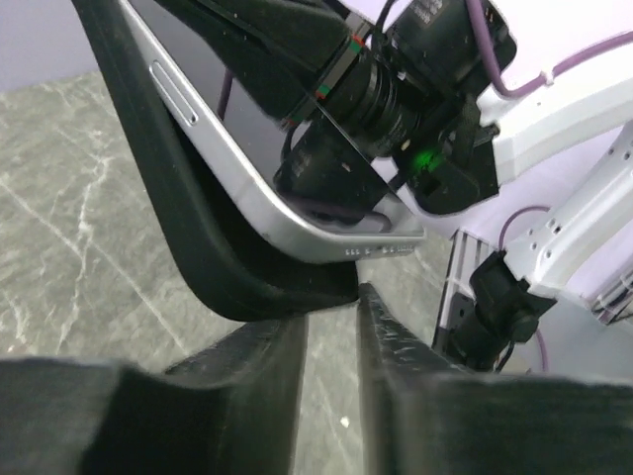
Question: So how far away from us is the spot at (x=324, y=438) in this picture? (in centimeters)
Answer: About 40.7 cm from the camera.

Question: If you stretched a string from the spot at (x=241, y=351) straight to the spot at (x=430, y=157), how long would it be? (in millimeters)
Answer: Approximately 231 mm.

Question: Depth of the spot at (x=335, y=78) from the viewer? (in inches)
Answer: Roughly 7.5 in from the viewpoint.

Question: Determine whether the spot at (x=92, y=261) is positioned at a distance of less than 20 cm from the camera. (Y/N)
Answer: N.

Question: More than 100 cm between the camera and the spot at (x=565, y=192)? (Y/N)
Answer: N.

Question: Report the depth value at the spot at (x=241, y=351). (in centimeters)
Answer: Estimated at 8.7 cm.

